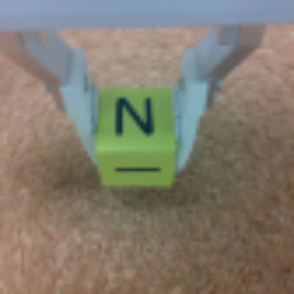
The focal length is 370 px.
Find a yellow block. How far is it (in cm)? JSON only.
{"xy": [134, 141], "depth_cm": 16.4}
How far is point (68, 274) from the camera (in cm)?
19.1
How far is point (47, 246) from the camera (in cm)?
19.9
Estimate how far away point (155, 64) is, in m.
0.260
